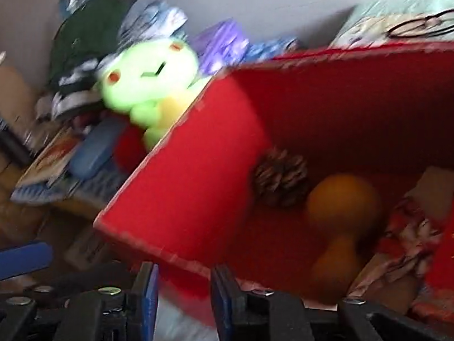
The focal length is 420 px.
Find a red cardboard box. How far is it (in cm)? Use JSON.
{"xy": [386, 113], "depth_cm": 28.5}
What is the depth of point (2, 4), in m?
1.39
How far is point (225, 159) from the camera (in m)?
0.37
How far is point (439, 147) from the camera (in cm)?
27.0
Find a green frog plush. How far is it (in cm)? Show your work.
Position in the image: (154, 80)
Opposite edges: (123, 112), (190, 48)
Apparent span = sqrt((190 - 123)^2 + (112 - 48)^2) = 93 px
True span ≈ 13.1 cm
Depth = focal length * true span / apparent span = 420 * 13.1 / 93 = 59.2 cm
